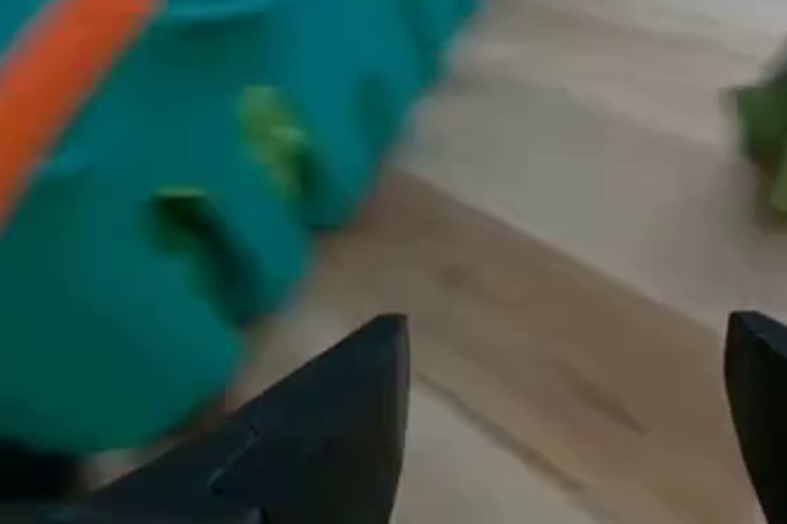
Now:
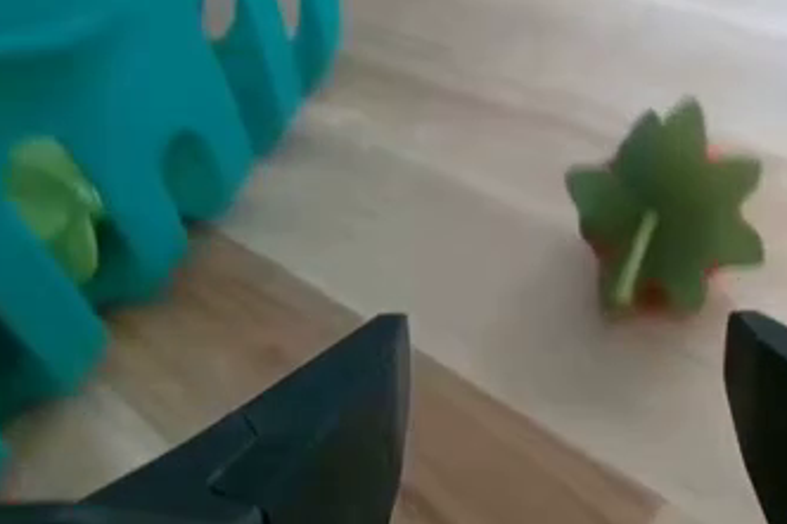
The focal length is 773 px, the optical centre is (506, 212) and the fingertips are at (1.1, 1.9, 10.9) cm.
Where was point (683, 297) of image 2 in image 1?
out of view
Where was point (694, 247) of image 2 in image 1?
out of view
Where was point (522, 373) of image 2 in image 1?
[682, 280]
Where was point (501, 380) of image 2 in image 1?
[661, 286]
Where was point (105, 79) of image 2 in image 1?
[303, 29]
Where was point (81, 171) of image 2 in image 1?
[290, 113]
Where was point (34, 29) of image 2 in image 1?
out of view
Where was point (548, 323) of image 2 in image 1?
[706, 234]
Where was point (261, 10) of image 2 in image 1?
out of view
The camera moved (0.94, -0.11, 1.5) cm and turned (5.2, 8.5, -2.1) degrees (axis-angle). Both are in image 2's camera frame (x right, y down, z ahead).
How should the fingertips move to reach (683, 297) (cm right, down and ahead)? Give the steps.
Same point in image 1: out of view, so can't triangulate
Depth: about 15.1 cm
Right of the camera = (x - centre x) * depth / focal length = (683 - 506) * 15.1 / 773 = 3.5 cm
Down from the camera = (y - centre y) * depth / focal length = (297 - 212) * 15.1 / 773 = 1.7 cm
From the fingertips = (right, down, depth) - fingertips = (3.5, 1.7, 15.1) - (1.1, 1.9, 10.9) = (2.4, -0.2, 4.2) cm
Between the fingers? no
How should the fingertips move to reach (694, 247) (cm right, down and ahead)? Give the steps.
Same point in image 1: out of view, so can't triangulate
Depth: about 14.6 cm
Right of the camera = (x - centre x) * depth / focal length = (694 - 506) * 14.6 / 773 = 3.6 cm
Down from the camera = (y - centre y) * depth / focal length = (247 - 212) * 14.6 / 773 = 0.7 cm
From the fingertips = (right, down, depth) - fingertips = (3.6, 0.7, 14.6) - (1.1, 1.9, 10.9) = (2.5, -1.2, 3.7) cm
Between the fingers? no
